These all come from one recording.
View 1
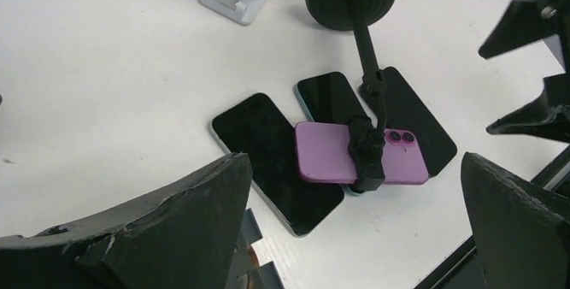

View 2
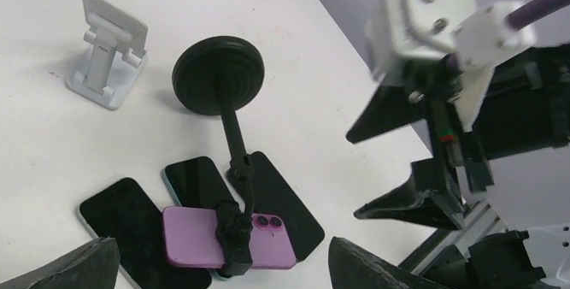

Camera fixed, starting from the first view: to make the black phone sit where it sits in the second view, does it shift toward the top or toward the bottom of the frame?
Toward the bottom
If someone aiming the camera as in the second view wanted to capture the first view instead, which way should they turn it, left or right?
Left
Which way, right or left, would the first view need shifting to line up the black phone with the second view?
Left
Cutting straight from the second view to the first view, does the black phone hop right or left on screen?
Right
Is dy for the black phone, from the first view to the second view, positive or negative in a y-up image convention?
Negative
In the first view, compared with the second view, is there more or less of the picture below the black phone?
More
